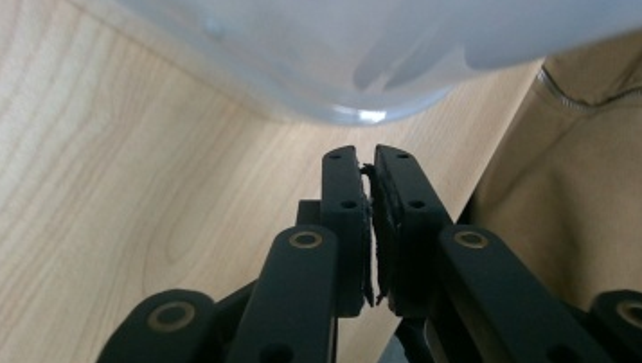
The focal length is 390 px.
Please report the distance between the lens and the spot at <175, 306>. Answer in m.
0.06
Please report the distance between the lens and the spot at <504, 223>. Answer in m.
0.26
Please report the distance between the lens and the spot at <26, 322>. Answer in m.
0.18
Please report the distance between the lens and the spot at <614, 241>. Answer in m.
0.20
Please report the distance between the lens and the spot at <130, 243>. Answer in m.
0.19
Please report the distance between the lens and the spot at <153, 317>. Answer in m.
0.06
